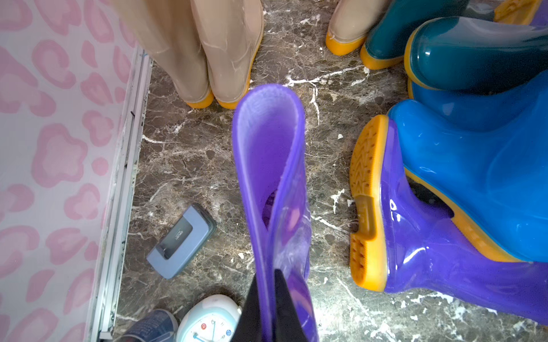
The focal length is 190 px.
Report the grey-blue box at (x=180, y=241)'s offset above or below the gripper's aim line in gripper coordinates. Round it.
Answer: down by 14 cm
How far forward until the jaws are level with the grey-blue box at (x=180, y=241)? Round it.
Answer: roughly 16 cm
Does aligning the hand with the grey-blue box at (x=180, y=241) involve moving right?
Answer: no
